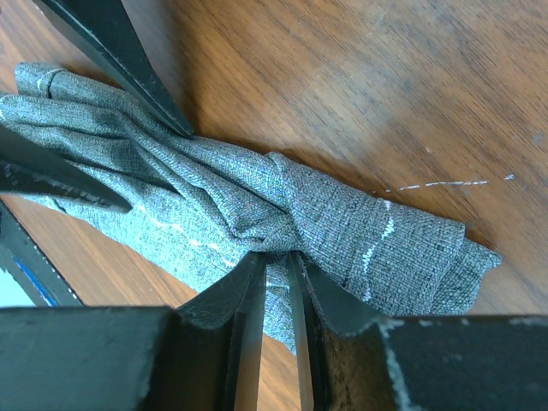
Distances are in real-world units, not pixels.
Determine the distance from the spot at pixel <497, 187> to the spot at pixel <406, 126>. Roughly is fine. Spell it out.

thirty-four millimetres

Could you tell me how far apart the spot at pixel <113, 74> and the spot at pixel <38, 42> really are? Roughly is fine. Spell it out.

one hundred twenty-seven millimetres

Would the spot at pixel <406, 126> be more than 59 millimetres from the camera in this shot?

yes

